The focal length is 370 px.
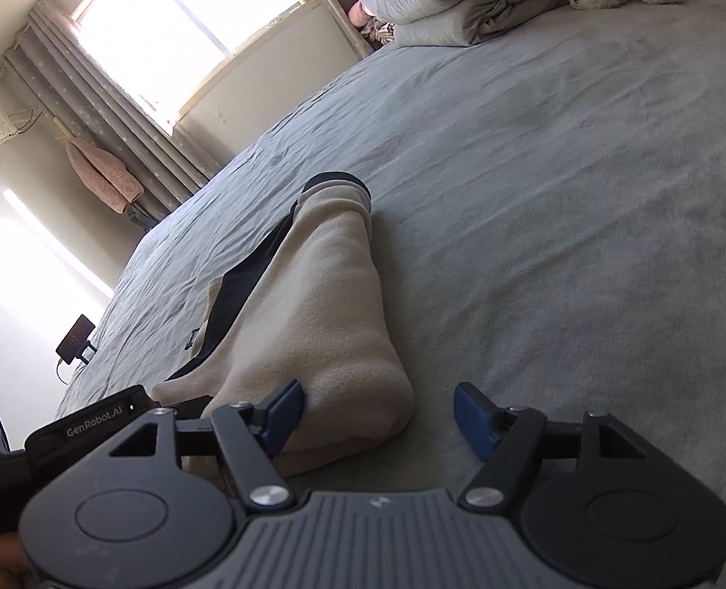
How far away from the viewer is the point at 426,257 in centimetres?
23.3

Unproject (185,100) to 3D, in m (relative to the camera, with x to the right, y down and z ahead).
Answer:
(-1.257, -1.371, 2.098)

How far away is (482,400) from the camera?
0.340 feet

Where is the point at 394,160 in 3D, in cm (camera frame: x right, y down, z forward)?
(3.3, -14.4, 37.2)

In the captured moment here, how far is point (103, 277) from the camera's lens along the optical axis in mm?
2012

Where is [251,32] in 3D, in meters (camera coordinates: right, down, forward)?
(-0.789, -1.820, 1.976)

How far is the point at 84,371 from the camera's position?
0.846m

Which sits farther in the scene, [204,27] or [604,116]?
[204,27]

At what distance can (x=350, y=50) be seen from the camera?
2026mm

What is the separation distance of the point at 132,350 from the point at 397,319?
0.577 metres

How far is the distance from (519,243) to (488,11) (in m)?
0.594

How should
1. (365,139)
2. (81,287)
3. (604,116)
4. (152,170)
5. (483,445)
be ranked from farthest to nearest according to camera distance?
(152,170), (81,287), (365,139), (604,116), (483,445)

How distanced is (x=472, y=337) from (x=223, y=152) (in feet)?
8.730

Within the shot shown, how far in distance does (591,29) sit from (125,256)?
9.053 feet

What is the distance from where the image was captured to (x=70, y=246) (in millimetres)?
1836

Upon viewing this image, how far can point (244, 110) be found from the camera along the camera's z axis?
2.216 metres

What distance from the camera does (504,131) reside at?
282 mm

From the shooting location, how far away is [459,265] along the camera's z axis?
21.0cm

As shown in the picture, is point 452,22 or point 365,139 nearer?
point 365,139

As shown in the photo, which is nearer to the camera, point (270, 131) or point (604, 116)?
point (604, 116)

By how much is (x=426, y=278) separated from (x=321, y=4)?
248.1 centimetres

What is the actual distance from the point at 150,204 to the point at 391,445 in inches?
111.04

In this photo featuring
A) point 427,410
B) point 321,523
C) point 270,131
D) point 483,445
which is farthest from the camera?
point 270,131
